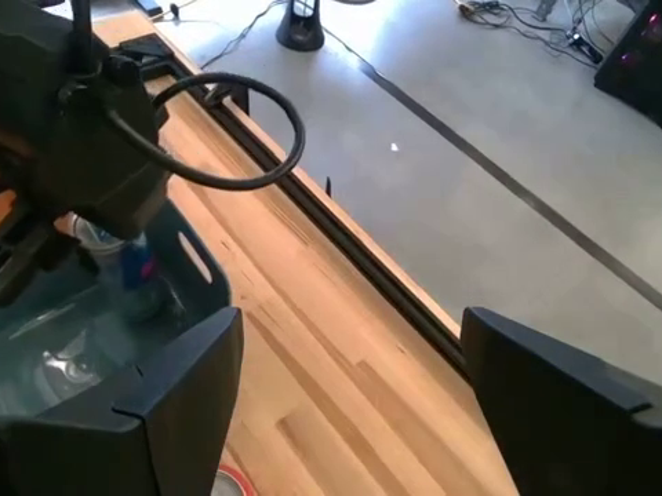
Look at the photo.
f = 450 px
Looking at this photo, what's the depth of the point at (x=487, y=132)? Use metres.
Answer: around 2.106m
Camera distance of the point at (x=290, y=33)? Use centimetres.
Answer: around 222.7cm
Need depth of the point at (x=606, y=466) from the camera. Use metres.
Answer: around 0.062m
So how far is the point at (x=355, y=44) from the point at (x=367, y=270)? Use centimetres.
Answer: around 215.8cm
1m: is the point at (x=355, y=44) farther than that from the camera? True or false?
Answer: true
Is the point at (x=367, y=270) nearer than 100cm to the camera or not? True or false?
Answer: true
